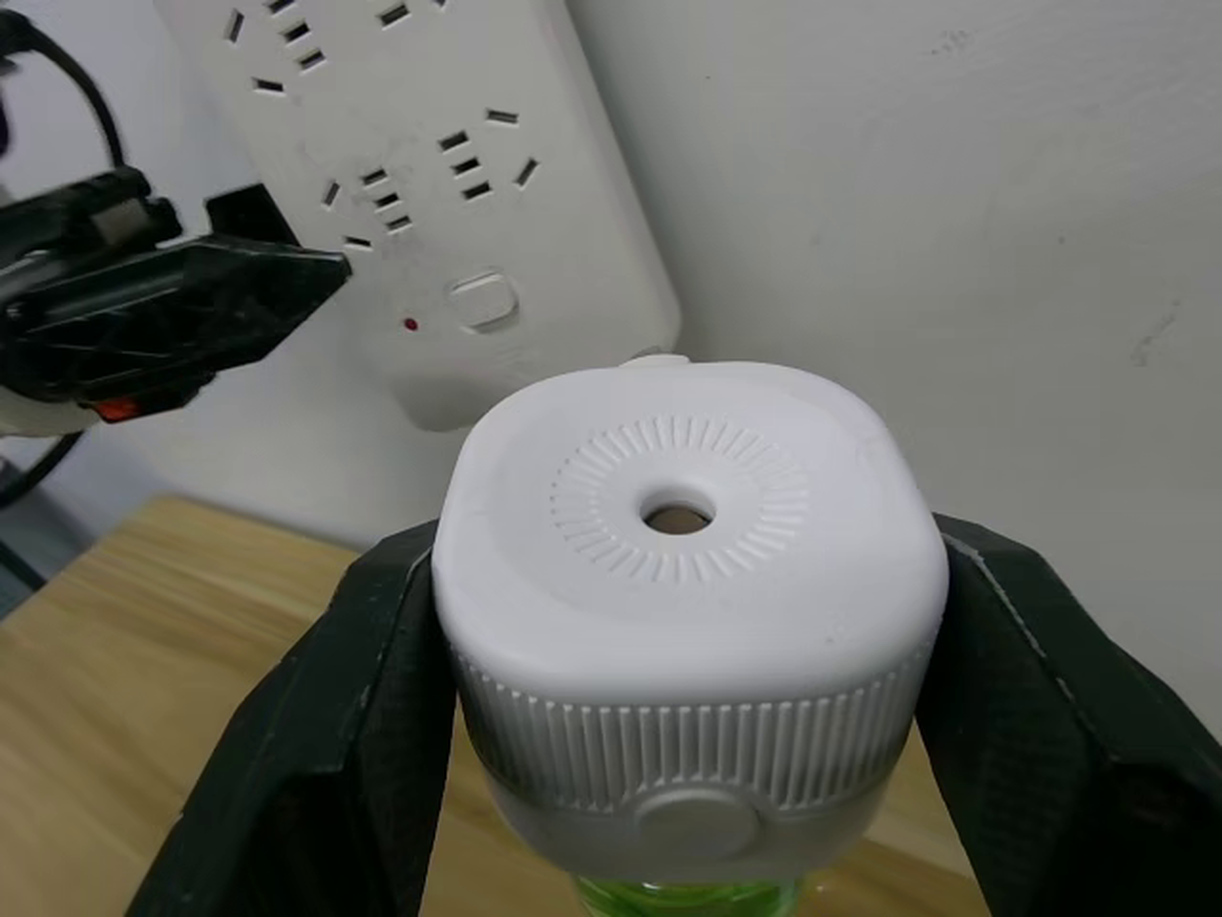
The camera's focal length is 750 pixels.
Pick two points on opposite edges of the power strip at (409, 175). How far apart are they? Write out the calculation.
Real size ≈ 8.7 cm
Opposite edges: (288, 221), (599, 104)
Size in pixels = √((599 − 288)² + (221 − 104)²) = 332 px
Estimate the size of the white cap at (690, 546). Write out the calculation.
Real size ≈ 6.3 cm
Opposite edges: (690, 365), (690, 881)
Size in pixels = 881 − 365 = 516 px
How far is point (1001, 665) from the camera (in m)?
0.069
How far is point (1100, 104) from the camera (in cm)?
15.0
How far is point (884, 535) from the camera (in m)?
0.077
